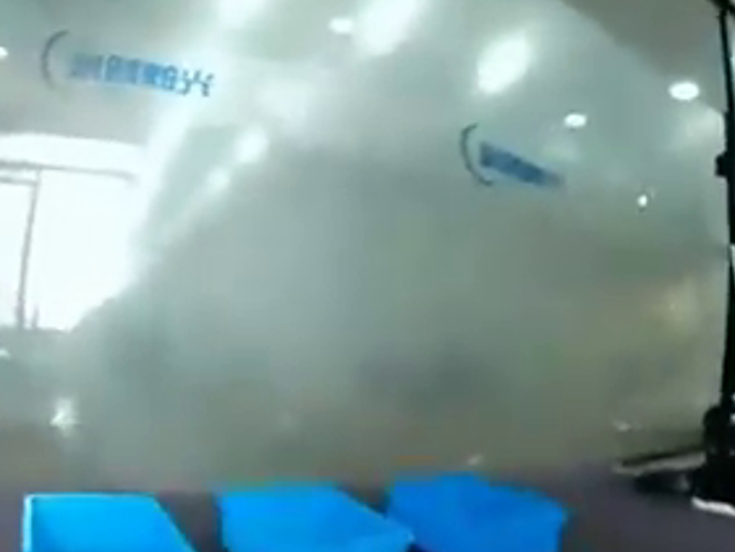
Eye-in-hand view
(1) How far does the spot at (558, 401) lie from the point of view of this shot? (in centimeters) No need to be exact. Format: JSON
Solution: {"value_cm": 98}
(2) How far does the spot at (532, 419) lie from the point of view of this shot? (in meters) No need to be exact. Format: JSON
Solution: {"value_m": 0.95}
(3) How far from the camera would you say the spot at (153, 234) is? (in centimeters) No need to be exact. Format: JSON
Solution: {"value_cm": 66}
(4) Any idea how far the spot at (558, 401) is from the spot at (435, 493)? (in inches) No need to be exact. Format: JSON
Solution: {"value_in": 20}
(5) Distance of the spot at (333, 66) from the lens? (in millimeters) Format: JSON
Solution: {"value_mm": 791}
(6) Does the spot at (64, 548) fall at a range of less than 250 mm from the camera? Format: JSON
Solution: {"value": false}
